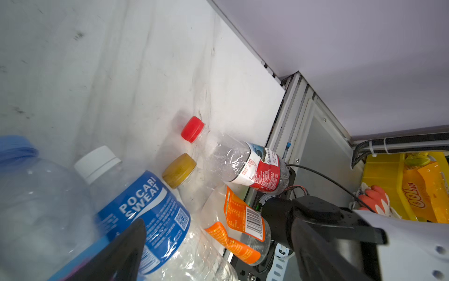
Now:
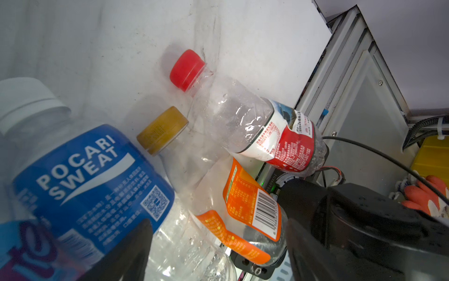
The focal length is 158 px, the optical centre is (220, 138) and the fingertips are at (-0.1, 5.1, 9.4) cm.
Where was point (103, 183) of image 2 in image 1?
[154, 206]
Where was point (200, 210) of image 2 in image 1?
[209, 224]
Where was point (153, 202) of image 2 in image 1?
[181, 218]
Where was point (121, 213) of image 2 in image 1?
[164, 225]
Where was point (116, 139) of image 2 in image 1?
[156, 179]
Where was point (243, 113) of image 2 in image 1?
[231, 154]
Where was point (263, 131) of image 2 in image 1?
[245, 165]
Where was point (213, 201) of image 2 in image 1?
[218, 216]
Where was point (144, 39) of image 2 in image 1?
[161, 109]
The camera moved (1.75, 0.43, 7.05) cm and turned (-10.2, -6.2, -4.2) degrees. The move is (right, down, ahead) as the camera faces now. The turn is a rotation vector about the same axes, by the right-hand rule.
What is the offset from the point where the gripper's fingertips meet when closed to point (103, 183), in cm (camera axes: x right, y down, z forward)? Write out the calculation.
In image 1: (154, 206)
Lens distortion: small
Without the rotation = (154, 206) rotated by (10.2, 6.2, 4.2) degrees = (173, 169)
Disparity in x = 173 - 103 = 70 px
Pixels from centre = 173 - 220 = -47 px
Depth = (focal length * move right - pixels from centre * move ahead) / disparity = (158 * 1.75 - (-47) * 7.05) / 70 = (276.5 - (-331.35)) / 70 = 607.85 / 70 = 8.7 cm
Right of the camera ≈ -6.4 cm
Down from the camera ≈ 2.3 cm
From the fingertips = (right, down, depth) - fingertips = (-6.4, 2.3, 8.7) - (-0.1, 5.1, 9.4) = (-6.3, -2.8, -0.7) cm
Would the fingertips close on that exact spot? no
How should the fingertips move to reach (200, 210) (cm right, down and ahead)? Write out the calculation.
In image 1: (209, 224)
Lens distortion: small
Without the rotation = (209, 224) rotated by (10.2, 6.2, 4.2) degrees = (222, 190)
Disparity in x = 222 - 200 = 22 px
Pixels from centre = 222 - 220 = 2 px
Depth = (focal length * move right - pixels from centre * move ahead) / disparity = (158 * 1.75 - 2 * 7.05) / 22 = (276.5 - 14.1) / 22 = 262.4 / 22 = 11.9 cm
Right of the camera ≈ -1.5 cm
Down from the camera ≈ 5.1 cm
From the fingertips = (right, down, depth) - fingertips = (-1.5, 5.1, 11.9) - (-0.1, 5.1, 9.4) = (-1.4, 0.0, 2.5) cm
Would the fingertips close on that exact spot? no
